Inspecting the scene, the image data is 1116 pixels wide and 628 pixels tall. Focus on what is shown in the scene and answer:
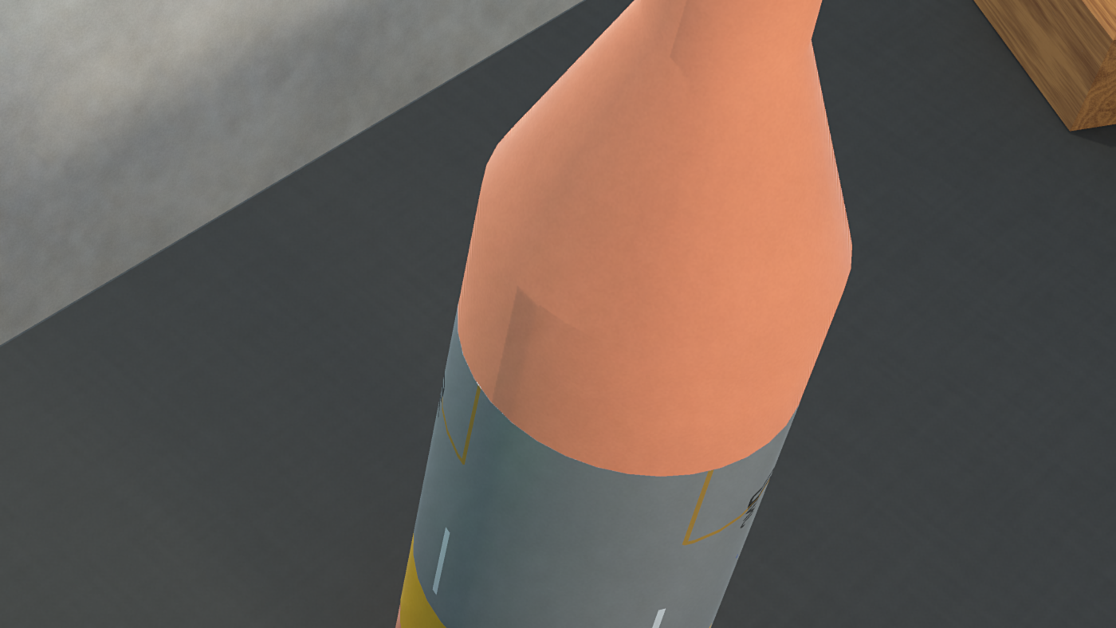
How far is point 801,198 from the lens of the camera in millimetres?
387

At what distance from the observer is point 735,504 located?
0.44m

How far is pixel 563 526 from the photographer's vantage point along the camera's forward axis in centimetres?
43.2

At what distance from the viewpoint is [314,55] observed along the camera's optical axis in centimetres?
97.2

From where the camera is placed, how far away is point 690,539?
43.9 cm

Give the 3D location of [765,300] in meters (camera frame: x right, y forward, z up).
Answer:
(0.039, 0.390, 0.002)

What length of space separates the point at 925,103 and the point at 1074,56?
55mm

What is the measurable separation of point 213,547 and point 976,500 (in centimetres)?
22.9

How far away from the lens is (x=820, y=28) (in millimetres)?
766

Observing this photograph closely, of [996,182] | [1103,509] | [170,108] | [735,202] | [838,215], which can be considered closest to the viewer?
[735,202]

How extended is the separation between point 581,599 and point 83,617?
0.538 feet

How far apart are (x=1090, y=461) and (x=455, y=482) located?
0.885ft

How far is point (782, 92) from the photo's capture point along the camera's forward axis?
373 millimetres

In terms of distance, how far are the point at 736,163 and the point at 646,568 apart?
0.11 meters

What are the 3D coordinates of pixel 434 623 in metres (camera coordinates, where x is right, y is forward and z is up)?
(-0.029, 0.486, -0.073)

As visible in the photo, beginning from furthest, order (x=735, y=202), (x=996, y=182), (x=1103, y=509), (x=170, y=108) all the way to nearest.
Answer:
(x=170, y=108)
(x=996, y=182)
(x=1103, y=509)
(x=735, y=202)

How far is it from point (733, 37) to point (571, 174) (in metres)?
0.04

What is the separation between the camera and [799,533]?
0.61 metres

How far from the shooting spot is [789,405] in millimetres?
424

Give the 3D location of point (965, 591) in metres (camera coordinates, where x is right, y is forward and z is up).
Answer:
(0.118, 0.602, -0.081)

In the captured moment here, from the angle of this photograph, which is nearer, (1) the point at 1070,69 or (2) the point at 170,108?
(1) the point at 1070,69
